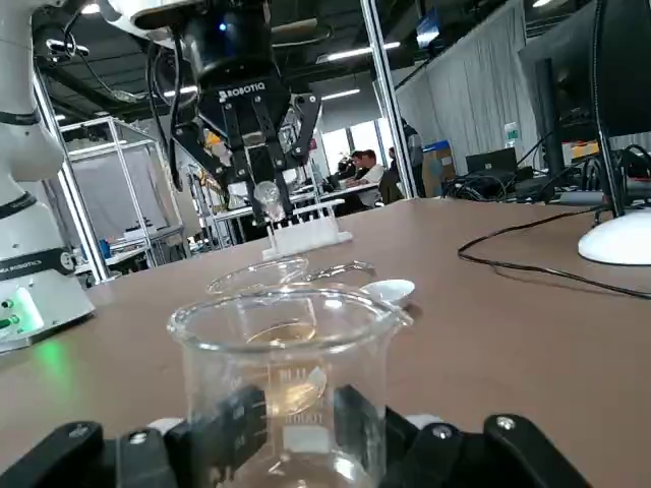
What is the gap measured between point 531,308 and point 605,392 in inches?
5.28

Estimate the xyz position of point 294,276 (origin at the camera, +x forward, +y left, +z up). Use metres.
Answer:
(0.667, 0.055, -0.051)

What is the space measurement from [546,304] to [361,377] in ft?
1.00

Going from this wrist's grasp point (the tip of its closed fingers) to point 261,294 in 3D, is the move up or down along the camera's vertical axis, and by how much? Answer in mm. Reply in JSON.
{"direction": "up", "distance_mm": 35}

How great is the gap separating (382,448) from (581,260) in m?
0.44

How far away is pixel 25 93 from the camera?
72.6 cm

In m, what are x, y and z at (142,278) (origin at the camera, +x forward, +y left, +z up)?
(1.205, 0.565, -0.099)

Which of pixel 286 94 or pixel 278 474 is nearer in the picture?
pixel 278 474

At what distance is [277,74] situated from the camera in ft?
1.10

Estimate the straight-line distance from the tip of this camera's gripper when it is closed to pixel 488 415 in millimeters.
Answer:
135

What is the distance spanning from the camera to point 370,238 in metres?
0.90

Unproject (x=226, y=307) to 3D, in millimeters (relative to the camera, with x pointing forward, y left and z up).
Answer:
(149, 38, -23)

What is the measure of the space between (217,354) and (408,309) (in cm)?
34.1

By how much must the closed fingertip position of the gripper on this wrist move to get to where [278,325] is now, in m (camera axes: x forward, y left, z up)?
(0.003, 0.011, 0.022)

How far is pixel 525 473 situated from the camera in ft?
0.27

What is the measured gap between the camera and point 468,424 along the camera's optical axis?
0.23 m

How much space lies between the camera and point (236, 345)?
0.362 ft

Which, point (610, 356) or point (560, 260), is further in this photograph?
point (560, 260)

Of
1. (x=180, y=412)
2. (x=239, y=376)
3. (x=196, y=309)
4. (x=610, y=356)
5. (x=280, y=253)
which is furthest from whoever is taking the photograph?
(x=280, y=253)

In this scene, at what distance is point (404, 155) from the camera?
1449 mm

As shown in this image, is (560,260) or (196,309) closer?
(196,309)

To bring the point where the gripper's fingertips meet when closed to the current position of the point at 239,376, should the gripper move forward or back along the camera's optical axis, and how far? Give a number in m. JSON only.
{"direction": "back", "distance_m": 0.046}

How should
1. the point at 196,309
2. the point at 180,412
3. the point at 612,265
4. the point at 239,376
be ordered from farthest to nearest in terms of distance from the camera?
the point at 612,265 → the point at 180,412 → the point at 196,309 → the point at 239,376

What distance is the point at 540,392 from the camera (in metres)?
0.24

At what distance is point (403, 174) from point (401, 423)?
1415 millimetres

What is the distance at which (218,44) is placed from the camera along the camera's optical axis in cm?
31.7

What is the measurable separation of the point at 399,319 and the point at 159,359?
40.6cm
